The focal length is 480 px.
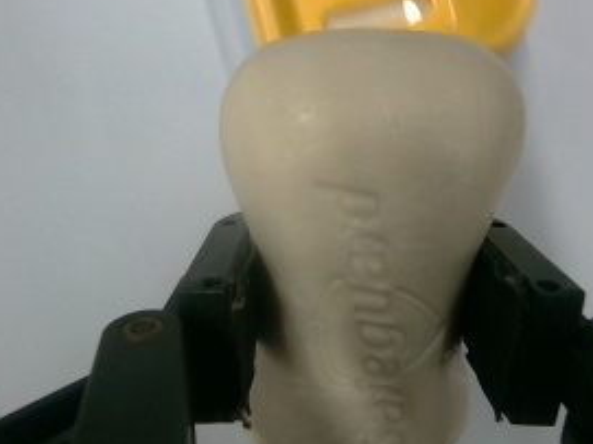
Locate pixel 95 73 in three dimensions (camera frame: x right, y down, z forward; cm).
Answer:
(-7.8, -5.8, 18.7)

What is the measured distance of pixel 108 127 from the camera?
7.41 inches

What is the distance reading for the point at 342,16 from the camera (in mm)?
179

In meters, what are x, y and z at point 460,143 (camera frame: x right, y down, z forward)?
(0.022, -0.010, 0.063)

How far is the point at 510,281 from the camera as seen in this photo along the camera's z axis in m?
0.072

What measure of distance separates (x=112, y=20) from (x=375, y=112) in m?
0.163

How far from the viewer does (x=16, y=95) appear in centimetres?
18.6

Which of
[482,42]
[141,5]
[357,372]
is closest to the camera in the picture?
[357,372]

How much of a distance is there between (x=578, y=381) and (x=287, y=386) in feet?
0.146

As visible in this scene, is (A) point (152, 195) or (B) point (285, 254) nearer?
(B) point (285, 254)

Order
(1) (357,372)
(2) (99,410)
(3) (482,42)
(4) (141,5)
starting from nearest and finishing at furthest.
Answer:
1. (2) (99,410)
2. (1) (357,372)
3. (3) (482,42)
4. (4) (141,5)

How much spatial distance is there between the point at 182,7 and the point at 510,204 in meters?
0.155

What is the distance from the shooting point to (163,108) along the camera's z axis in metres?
0.189

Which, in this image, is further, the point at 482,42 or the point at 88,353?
the point at 88,353

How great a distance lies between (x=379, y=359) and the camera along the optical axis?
0.074 m

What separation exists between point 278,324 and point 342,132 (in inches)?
1.34

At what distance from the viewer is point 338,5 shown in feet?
0.583

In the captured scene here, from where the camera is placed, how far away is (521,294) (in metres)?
0.070

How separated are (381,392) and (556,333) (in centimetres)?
2.8

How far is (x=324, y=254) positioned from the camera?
68mm

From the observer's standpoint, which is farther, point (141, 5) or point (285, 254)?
point (141, 5)

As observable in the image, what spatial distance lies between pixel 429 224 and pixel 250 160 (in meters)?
0.027

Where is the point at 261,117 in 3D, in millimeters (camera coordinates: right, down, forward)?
(-5, -14, 66)
